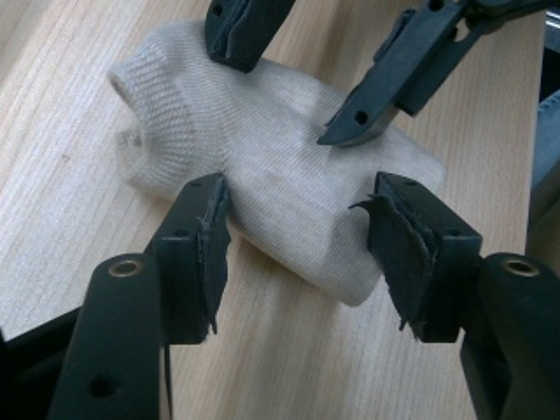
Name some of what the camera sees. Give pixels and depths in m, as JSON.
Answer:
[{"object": "sock", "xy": [277, 149], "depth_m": 0.098}]

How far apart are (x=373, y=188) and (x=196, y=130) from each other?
1.82 inches

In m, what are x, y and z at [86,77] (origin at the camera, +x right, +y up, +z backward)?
(-0.068, 0.046, -0.131)

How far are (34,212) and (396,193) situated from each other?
108 millimetres

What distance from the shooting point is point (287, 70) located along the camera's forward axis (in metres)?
0.113

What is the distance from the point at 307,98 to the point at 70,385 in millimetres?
90

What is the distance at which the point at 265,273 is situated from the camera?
0.396 feet

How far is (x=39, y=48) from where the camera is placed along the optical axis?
0.432ft

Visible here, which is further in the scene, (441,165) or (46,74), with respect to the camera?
(46,74)

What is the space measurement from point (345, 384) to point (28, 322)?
95mm

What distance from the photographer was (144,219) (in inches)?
4.73

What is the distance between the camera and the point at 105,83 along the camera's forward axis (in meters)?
0.131

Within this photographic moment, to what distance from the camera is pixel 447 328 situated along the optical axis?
0.073 m

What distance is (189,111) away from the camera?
9.2 centimetres

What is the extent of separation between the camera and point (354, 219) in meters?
0.092

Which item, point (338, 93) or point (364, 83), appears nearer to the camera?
point (364, 83)

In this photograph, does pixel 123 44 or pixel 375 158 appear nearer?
pixel 375 158

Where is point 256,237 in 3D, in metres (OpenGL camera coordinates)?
(-0.006, -0.007, -0.095)
